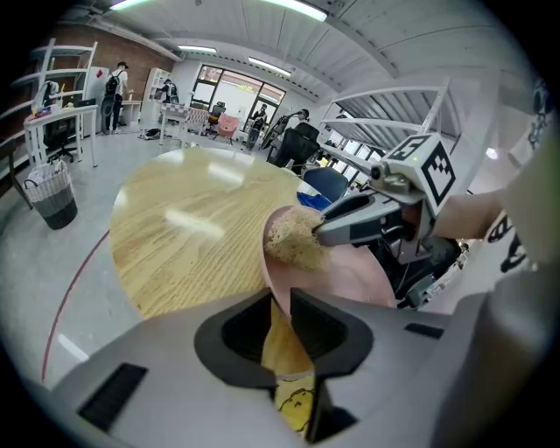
What's the distance to the pink plate located at (x=354, y=271) from the camera position? -> 21.9 centimeters
Depth estimate for point (x=223, y=115), please. -> 341.8 centimeters
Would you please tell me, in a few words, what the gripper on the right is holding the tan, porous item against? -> A pink plate
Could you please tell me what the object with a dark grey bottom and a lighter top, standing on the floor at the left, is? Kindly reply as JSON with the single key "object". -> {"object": "basket"}
Please tell me the depth of point (x=390, y=304) as seen from the camera. -> 16.7 centimeters
Point (x=242, y=144) nearer to the lens than point (x=171, y=281)? -> No
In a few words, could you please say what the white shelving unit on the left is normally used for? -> Storing things
